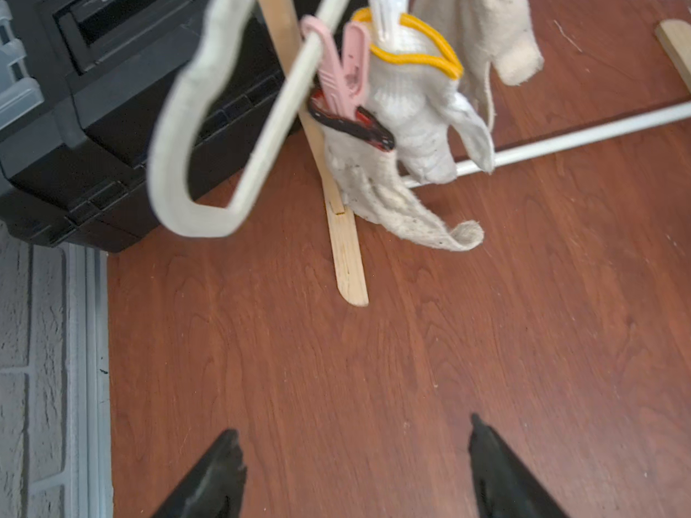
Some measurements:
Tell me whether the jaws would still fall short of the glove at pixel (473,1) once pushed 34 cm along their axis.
nope
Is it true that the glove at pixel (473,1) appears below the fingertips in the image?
Nope.
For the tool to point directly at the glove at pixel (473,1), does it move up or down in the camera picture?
That's a move up.
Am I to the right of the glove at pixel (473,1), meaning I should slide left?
nope
